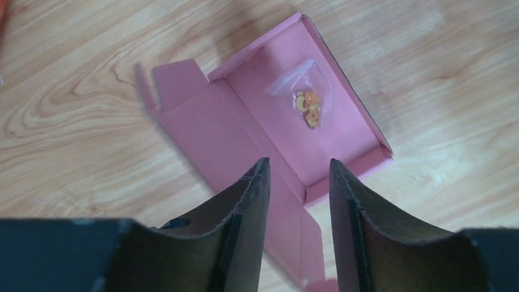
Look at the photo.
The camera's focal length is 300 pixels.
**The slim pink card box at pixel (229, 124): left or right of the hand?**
left

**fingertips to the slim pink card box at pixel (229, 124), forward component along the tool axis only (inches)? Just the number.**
1.9

